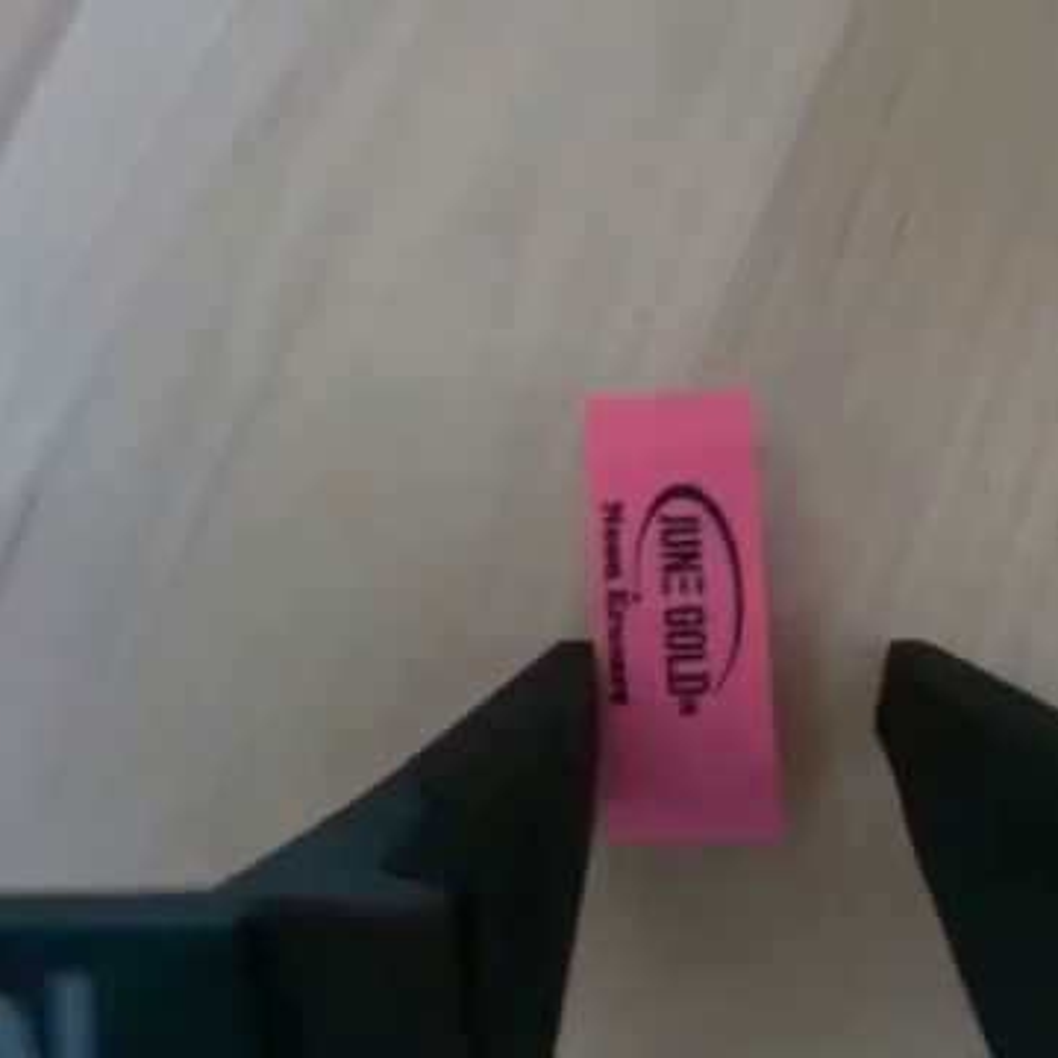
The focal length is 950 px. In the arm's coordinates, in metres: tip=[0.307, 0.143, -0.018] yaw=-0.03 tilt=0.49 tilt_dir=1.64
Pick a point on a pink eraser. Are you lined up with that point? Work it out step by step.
Pink eraser: pixel (674, 603)
Where the gripper would land: (748, 687)
Offset right in the picture ~ -0.007 m
Offset up in the picture ~ 0.009 m
Picture right, in the arm's axes = (cos(yaw), sin(yaw)) = (cos(-0.03), sin(-0.03)) = (1.000, -0.030)
Picture up, in the arm's axes = (-sin(yaw), cos(yaw)) = (0.030, 1.000)
Move = offset right * picture right + offset up * picture up = -0.007 * (1.000, -0.030) + 0.009 * (0.030, 1.000) = (-0.007, 0.009) m
Target = tip + move = (0.307, 0.143) + (-0.007, 0.009) = (0.300, 0.152) m
Length of the move = sqrt((-0.007)**2 + 0.009**2) = 0.011 m
Lined up (within 0.02 m)? 0.011 < 0.02, so yes
